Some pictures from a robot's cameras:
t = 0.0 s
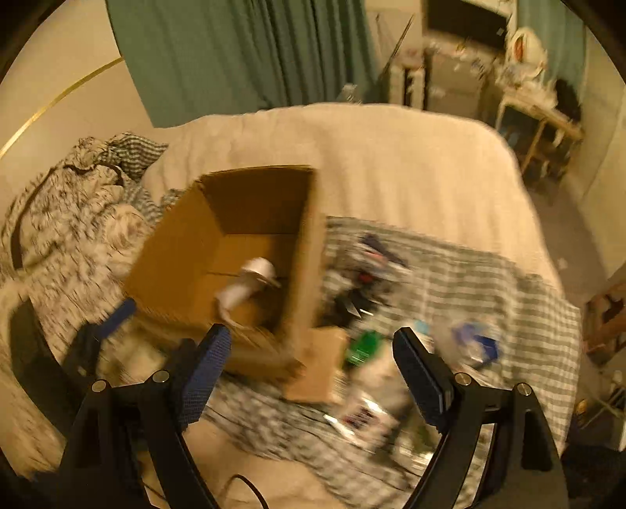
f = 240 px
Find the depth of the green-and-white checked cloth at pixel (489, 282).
About 12.7 inches
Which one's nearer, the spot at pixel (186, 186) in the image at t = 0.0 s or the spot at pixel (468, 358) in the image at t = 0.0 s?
The spot at pixel (468, 358) in the image at t = 0.0 s
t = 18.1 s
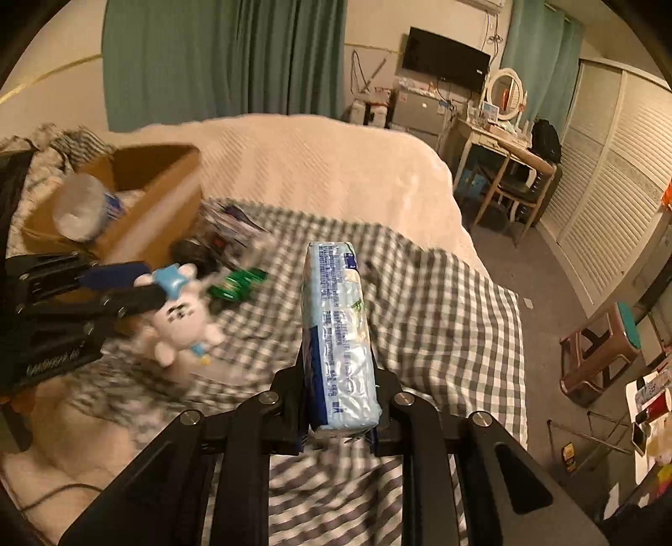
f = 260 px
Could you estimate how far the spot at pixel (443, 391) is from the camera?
About 8.9 inches
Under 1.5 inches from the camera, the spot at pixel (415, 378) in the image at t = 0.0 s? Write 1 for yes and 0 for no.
0
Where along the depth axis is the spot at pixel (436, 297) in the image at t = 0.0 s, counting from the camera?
About 14.3 inches
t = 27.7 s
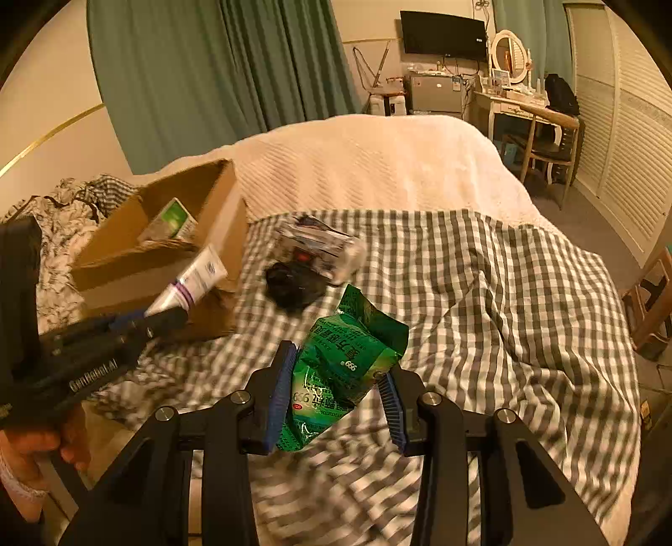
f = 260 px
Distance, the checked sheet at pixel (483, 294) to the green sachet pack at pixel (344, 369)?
About 9.3 inches
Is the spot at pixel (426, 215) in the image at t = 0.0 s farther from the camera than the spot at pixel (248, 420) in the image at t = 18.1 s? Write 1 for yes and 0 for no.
1
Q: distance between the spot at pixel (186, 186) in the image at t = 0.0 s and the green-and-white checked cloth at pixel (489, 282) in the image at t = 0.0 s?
About 29.2 inches
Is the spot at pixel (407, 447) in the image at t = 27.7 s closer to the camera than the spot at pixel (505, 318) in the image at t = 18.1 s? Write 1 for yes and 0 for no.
1
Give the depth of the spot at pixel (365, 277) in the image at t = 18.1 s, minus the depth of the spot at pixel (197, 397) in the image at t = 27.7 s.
3.5 inches
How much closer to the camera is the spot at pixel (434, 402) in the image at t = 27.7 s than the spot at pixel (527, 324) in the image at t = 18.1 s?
44.5 inches
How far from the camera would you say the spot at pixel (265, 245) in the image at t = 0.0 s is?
About 17.9 inches
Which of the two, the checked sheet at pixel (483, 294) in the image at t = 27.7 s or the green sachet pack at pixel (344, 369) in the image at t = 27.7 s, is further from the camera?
The checked sheet
